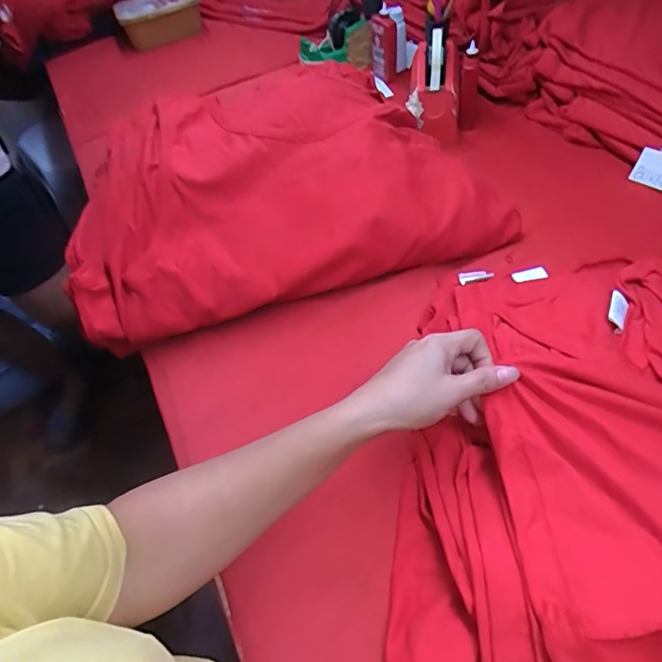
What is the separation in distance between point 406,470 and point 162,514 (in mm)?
215

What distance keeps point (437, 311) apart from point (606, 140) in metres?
0.40

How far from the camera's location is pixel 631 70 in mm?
614

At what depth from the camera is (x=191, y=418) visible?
0.52 meters

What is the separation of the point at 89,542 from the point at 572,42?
32.07 inches

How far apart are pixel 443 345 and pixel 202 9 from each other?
1.19 meters

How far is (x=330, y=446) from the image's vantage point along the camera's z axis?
337mm

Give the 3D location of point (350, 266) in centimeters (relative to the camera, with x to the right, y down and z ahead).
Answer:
(2.3, -7.5, 54.2)

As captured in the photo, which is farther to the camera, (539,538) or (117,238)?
(117,238)

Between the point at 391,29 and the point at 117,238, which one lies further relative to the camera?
the point at 391,29

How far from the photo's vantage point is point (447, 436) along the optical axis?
41.5 centimetres

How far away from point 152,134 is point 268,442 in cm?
39.3

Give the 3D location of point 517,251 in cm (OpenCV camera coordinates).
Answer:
(23.0, -9.8, 57.7)

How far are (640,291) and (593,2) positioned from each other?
502mm

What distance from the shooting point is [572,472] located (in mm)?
335

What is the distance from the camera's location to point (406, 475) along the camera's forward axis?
428mm

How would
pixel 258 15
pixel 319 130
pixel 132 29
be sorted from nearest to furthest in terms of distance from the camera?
pixel 319 130 → pixel 132 29 → pixel 258 15

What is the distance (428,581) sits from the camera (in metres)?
0.36

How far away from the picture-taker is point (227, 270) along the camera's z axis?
52.1 cm

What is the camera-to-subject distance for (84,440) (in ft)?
5.23

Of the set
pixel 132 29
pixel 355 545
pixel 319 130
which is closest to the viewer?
pixel 355 545

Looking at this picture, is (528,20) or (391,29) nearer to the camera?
(528,20)

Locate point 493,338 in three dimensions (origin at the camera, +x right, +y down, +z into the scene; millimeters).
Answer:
(158, 7, 456)
